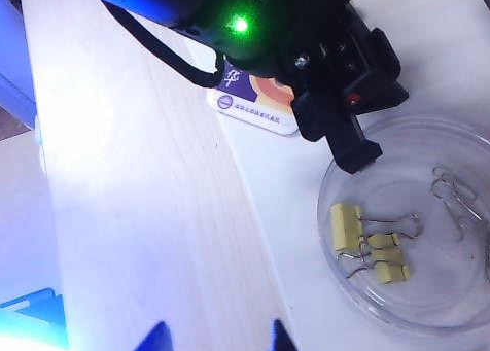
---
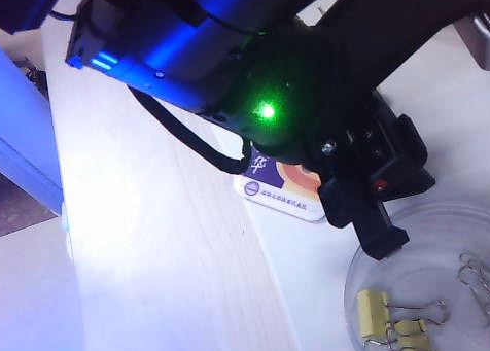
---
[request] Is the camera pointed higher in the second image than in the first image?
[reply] yes
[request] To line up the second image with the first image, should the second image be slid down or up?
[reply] up
